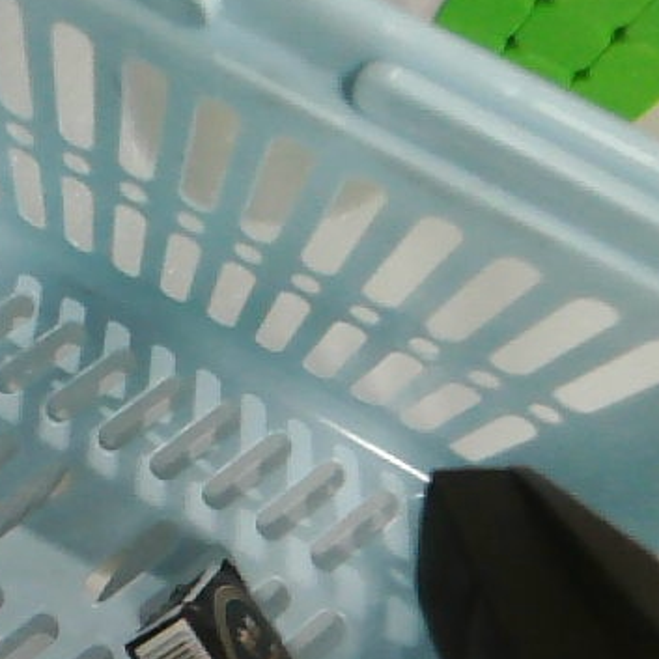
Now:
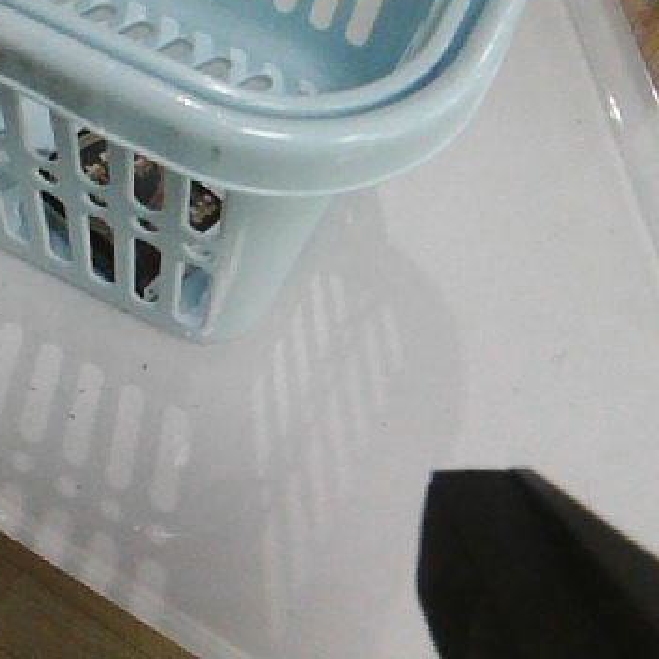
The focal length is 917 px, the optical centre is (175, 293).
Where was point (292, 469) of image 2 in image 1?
out of view
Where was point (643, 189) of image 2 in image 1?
out of view
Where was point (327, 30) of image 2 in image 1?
[424, 434]
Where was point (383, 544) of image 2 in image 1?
out of view
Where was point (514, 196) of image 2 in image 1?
out of view
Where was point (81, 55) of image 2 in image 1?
out of view
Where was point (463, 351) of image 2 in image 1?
out of view
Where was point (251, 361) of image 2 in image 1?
out of view
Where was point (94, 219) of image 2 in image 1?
out of view
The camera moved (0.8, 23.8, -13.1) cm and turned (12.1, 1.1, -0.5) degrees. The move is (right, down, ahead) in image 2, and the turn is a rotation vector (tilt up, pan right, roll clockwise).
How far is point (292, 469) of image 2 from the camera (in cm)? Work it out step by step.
Same point in image 1: out of view, so can't triangulate
Depth by eye: about 36.3 cm
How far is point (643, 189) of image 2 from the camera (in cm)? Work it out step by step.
Same point in image 1: out of view, so can't triangulate
Depth by eye: about 44.3 cm
